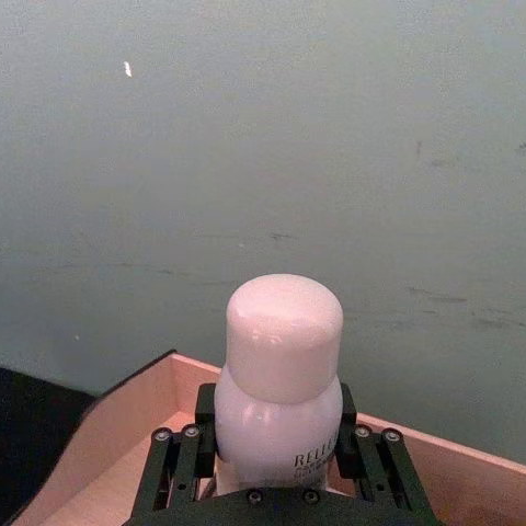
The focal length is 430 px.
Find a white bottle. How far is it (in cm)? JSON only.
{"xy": [276, 391], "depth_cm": 11.7}
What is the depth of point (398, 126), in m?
0.28
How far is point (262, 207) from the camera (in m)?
0.35
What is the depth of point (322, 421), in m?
0.12
